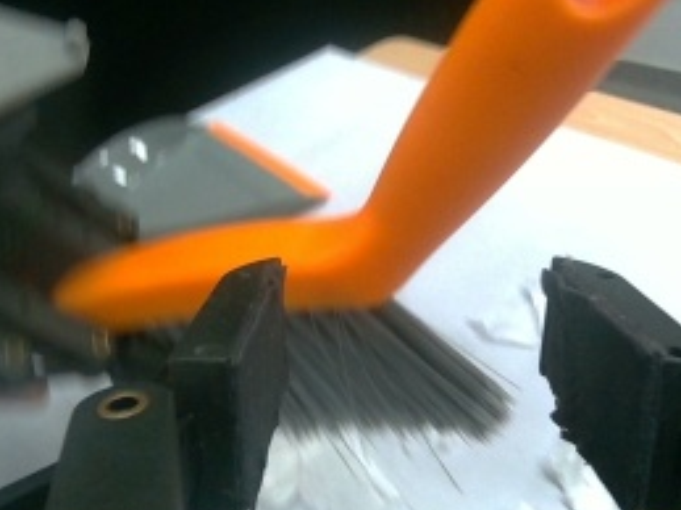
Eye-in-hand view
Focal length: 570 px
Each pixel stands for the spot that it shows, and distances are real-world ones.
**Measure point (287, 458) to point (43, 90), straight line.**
18.8 centimetres

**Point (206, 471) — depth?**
7.4 centimetres

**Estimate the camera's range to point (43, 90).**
14.5 centimetres

